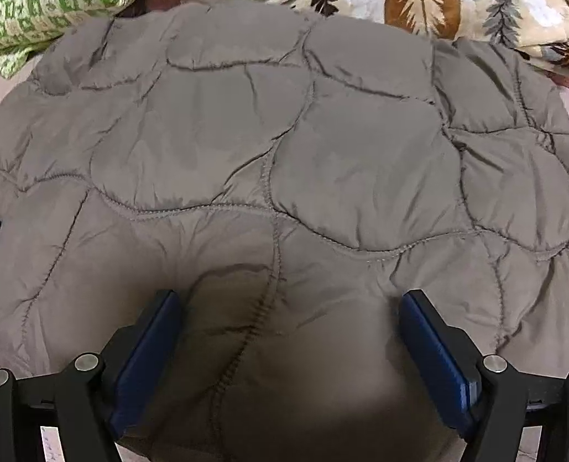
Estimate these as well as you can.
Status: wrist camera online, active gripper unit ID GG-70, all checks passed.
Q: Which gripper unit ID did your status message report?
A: GG-70
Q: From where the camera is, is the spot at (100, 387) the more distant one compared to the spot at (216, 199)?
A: No.
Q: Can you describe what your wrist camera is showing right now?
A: A grey-brown quilted, padded item fills most of the view, with curving stitched seams across it. Two dark gripper fingers with blue inner pads reach in from the lower left and lower right. Along the top edge there is some patterned fabric with leaf-like designs on a pale background.
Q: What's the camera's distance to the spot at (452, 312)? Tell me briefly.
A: The spot at (452, 312) sits about 117 millimetres away.
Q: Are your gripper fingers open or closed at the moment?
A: They are open, with a wide gap between them.
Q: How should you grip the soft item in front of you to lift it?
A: Pinch a fold of fabric gently.
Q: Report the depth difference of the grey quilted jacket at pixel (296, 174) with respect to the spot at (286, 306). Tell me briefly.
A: The gap is 24 millimetres.
